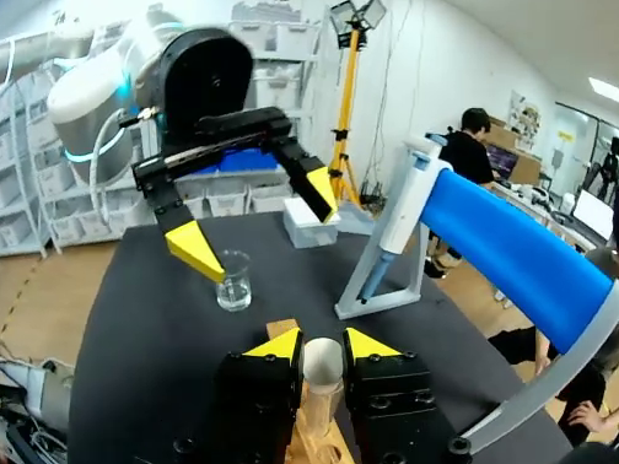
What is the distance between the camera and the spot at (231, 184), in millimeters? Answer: ~2039 mm
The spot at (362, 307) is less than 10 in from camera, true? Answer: No
